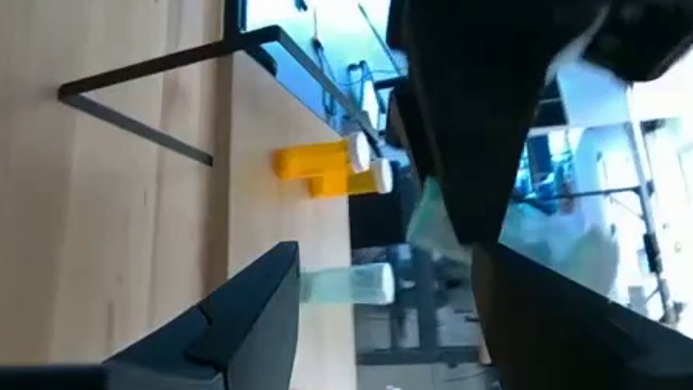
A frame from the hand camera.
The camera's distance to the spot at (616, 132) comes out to 163.7 inches.
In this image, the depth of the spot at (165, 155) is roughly 18.2 inches.
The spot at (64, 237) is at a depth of 13.7 inches.
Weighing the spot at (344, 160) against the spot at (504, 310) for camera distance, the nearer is the spot at (504, 310).
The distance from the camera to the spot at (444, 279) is 127.7 inches.
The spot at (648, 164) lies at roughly 160.4 inches from the camera.
